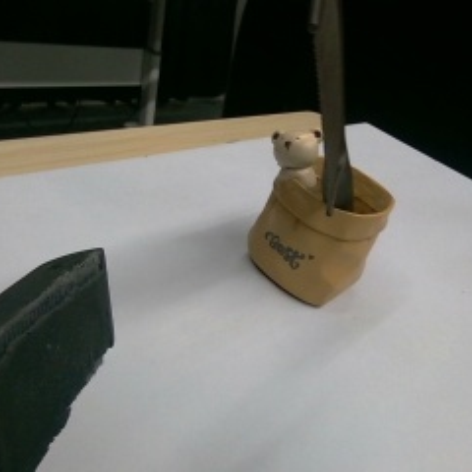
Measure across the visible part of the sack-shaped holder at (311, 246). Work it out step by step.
Actual span ≈ 7.1 cm
Opposite edges: (268, 203), (366, 254)
Span in pixels = √((366 − 268)² + (254 − 203)²) = 110 px
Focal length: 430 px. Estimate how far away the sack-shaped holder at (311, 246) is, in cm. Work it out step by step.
Depth = focal length × actual span ÷ span in pixels = 430 × 7.1 ÷ 110 = 27.8 cm
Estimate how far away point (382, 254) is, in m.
0.371
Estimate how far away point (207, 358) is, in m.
0.234
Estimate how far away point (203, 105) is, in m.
2.414
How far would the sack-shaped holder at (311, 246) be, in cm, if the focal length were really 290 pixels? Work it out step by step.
Depth = focal length × actual span ÷ span in pixels = 290 × 7.1 ÷ 110 = 18.7 cm
